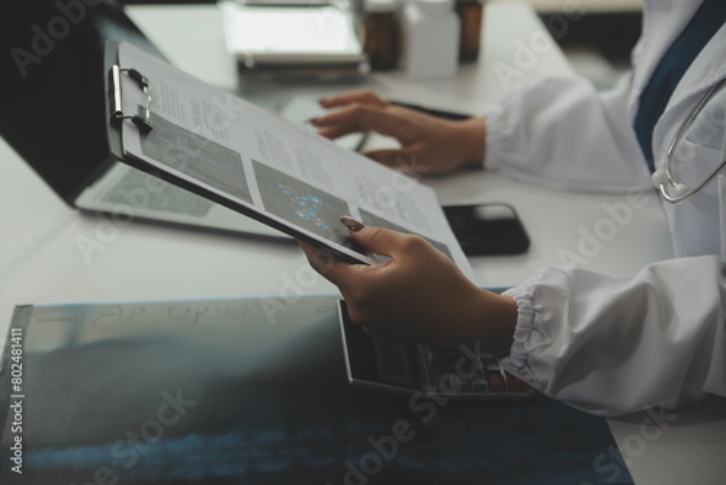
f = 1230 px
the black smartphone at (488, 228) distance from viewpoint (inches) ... 47.4
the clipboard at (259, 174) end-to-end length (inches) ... 13.3
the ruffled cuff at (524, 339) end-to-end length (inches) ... 3.3
